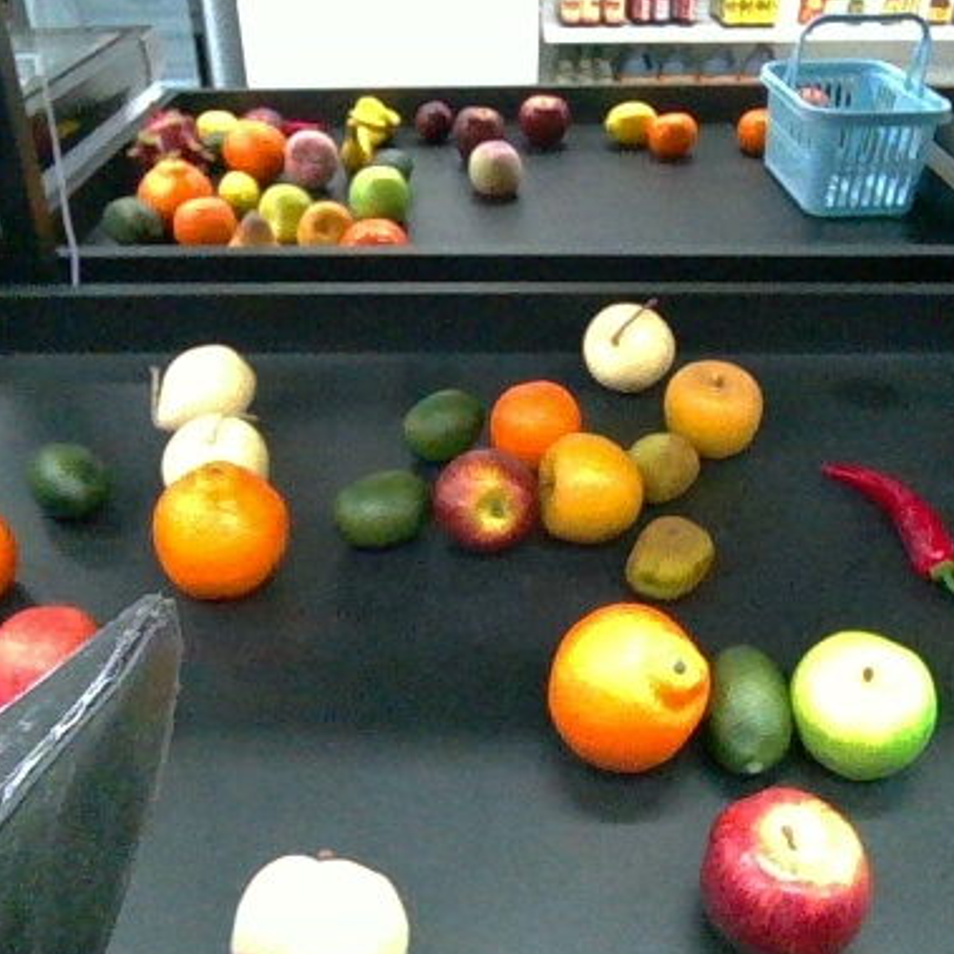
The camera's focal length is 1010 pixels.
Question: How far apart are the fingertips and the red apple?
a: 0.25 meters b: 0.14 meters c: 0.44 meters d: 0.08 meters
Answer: c

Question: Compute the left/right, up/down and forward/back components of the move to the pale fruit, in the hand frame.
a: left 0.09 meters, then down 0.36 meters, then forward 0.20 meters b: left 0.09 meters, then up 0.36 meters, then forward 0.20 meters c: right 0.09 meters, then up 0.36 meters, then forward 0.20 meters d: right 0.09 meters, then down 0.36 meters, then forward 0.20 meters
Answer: a

